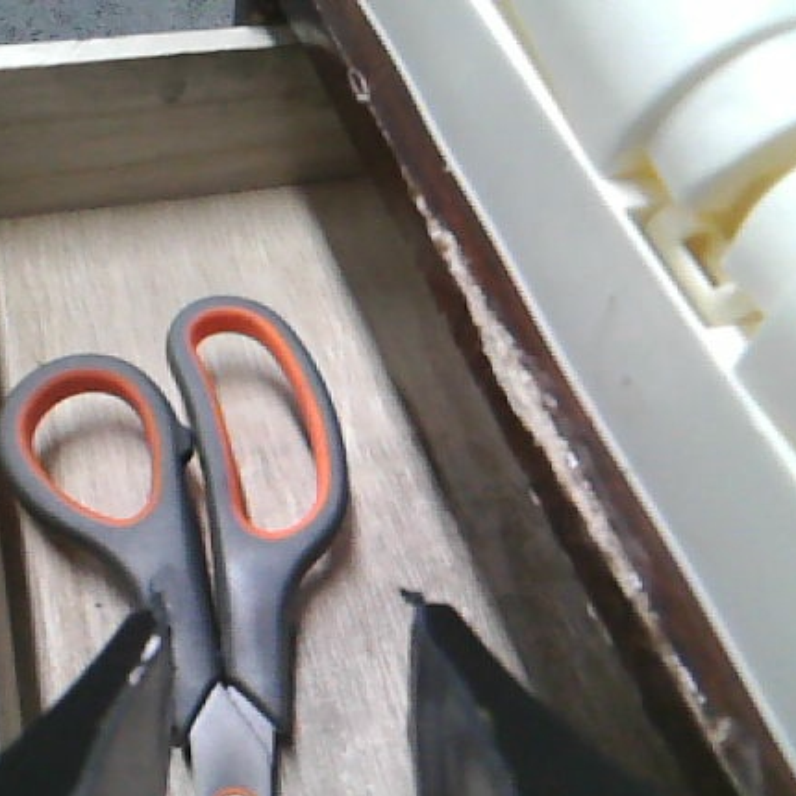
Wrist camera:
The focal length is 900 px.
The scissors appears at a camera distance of 18.9 cm.
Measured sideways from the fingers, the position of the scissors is 1.3 cm left.
